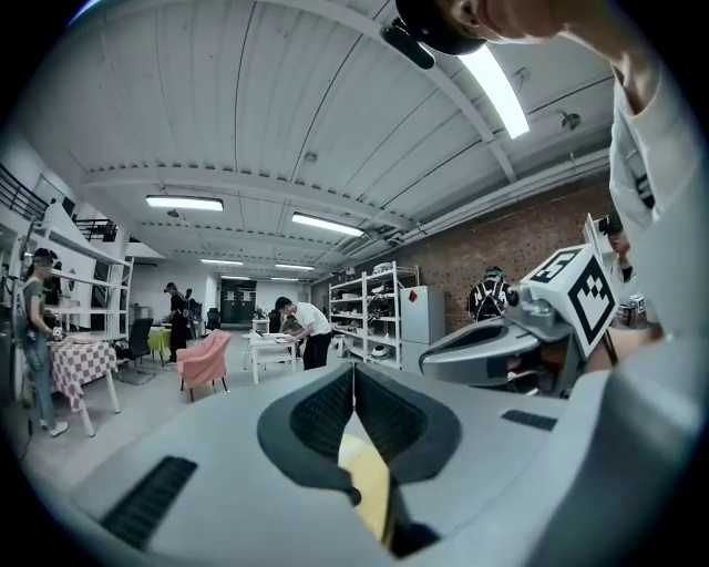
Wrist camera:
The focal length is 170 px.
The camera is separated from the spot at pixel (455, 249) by 98.5 inches.
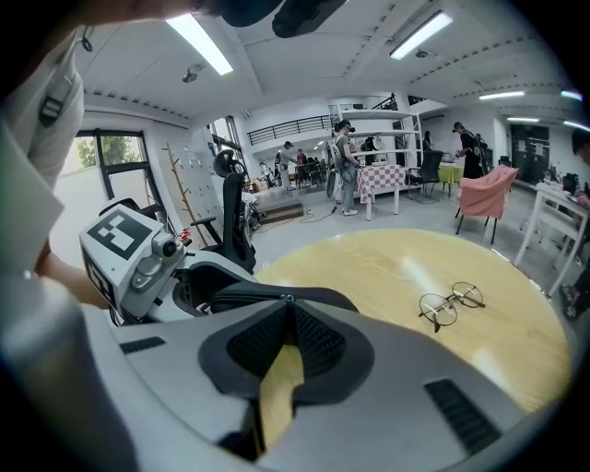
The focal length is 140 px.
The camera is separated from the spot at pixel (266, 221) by 116.5 inches.
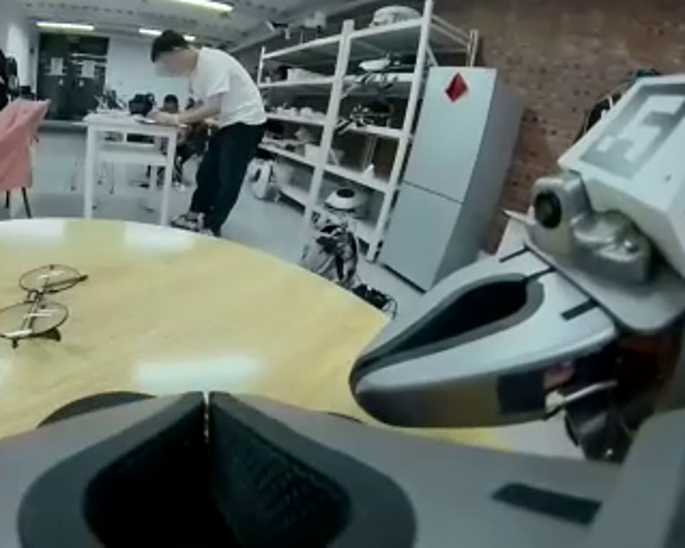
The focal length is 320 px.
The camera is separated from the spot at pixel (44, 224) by 11.2 inches.
